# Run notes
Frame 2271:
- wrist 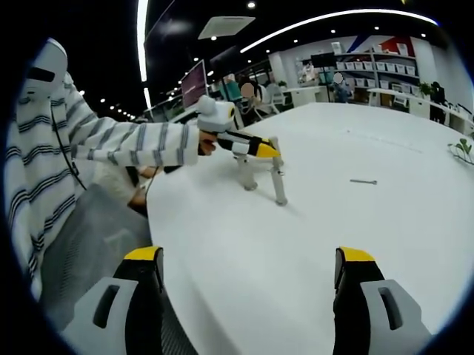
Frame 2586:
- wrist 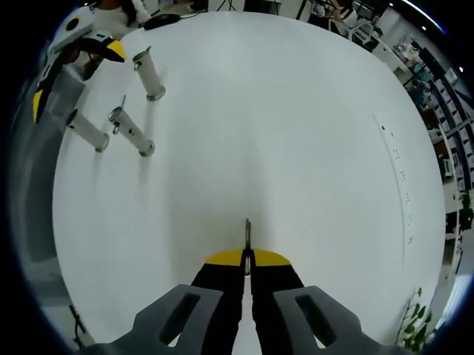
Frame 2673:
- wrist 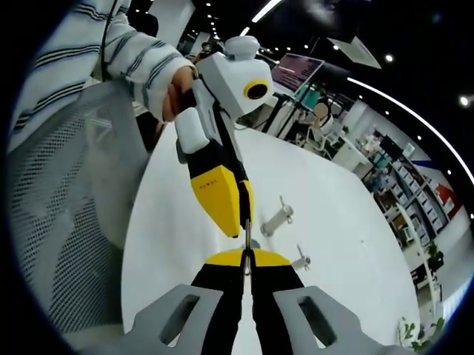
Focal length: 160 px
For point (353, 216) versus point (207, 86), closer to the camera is point (207, 86).
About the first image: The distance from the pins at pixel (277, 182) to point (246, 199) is 0.081 m.
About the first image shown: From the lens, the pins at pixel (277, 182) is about 0.219 m away.
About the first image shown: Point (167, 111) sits 4.553 m from the camera.
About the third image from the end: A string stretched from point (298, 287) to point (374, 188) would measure 0.200 m.
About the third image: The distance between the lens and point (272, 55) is 4.052 m.
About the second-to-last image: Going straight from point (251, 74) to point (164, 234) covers 0.218 m.
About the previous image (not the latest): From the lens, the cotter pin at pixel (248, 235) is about 0.130 m away.
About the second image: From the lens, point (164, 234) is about 0.124 m away.
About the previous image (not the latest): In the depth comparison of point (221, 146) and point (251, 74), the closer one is point (221, 146).
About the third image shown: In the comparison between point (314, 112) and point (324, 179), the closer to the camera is point (324, 179).
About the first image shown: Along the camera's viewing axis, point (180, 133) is 0.309 m out.
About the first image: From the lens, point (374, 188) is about 0.196 m away.
